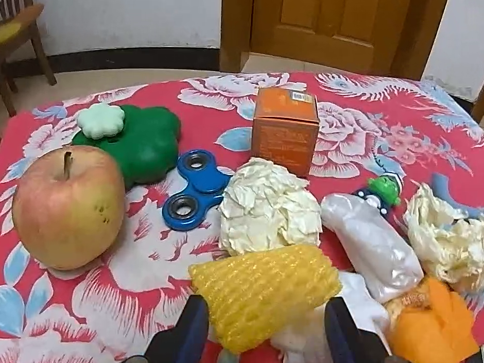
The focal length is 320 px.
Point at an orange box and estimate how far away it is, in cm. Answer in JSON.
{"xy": [286, 122], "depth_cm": 19.8}
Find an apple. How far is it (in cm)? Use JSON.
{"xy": [68, 201], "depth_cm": 13.5}
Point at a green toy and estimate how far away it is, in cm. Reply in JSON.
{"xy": [145, 148], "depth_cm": 21.0}
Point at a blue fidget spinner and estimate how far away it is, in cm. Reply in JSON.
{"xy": [185, 208], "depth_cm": 20.6}
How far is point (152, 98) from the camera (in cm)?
29.3
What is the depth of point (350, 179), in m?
0.238
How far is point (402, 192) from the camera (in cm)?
23.5
